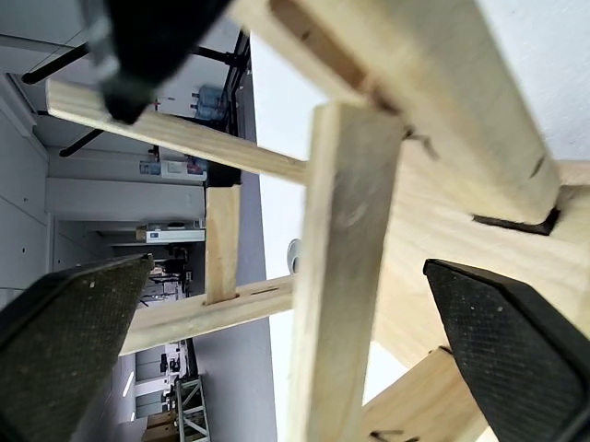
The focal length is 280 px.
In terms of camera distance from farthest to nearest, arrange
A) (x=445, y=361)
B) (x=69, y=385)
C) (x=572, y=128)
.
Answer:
(x=445, y=361) > (x=572, y=128) > (x=69, y=385)

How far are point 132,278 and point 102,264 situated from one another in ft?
0.038

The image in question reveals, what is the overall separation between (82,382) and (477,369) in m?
0.095

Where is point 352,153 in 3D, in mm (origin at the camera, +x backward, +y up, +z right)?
(-64, 20, 13)

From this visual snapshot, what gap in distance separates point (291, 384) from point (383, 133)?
0.231 ft

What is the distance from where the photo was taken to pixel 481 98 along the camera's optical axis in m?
0.070

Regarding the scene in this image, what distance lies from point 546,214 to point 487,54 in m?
0.086

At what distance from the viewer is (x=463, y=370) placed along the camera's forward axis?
0.249ft

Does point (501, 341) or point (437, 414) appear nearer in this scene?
point (501, 341)

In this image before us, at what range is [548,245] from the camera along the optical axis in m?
0.128

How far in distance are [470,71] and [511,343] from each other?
0.062 metres

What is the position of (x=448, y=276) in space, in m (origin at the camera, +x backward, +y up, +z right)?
(-0.080, -0.010, 0.044)

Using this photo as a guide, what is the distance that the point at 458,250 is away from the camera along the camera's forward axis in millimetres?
165

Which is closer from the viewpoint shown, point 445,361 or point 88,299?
point 88,299

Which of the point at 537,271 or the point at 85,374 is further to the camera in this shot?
the point at 537,271

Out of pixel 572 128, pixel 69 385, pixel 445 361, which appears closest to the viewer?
pixel 69 385

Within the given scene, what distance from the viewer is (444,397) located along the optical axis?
146 millimetres

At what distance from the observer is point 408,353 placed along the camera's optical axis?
8.42 inches

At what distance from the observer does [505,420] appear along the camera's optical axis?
61mm

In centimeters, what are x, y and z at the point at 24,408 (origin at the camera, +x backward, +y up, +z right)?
(-4.8, -3.0, -4.8)

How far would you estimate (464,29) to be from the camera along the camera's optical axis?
0.060m

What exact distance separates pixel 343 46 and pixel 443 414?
0.160m

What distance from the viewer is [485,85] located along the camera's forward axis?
2.73 inches
